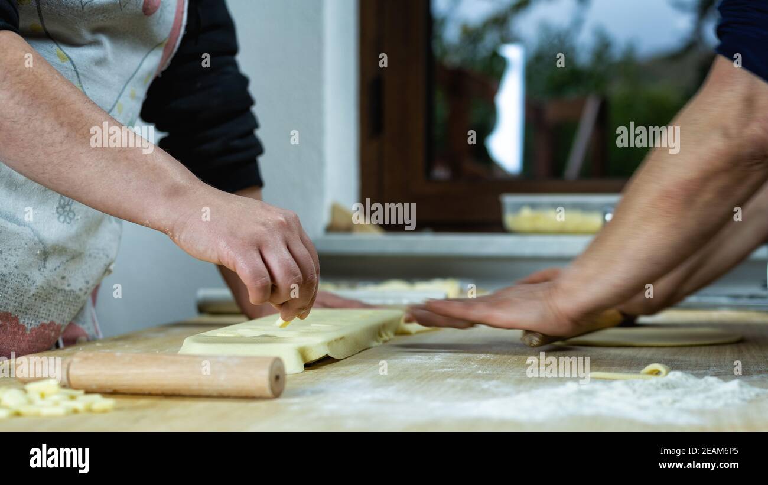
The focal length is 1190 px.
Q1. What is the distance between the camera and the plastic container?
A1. 2.05 m, roughly.

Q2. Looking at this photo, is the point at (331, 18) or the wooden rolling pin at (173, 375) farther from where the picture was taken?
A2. Looks like the point at (331, 18).

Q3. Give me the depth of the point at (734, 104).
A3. Roughly 1.05 m from the viewpoint.

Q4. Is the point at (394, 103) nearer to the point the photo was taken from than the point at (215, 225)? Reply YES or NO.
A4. NO

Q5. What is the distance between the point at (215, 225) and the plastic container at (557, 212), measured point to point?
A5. Just about 1.12 m.

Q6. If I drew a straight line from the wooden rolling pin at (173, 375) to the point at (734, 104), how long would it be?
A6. Just about 0.54 m.

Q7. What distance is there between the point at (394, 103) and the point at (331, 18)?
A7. Approximately 0.25 m.

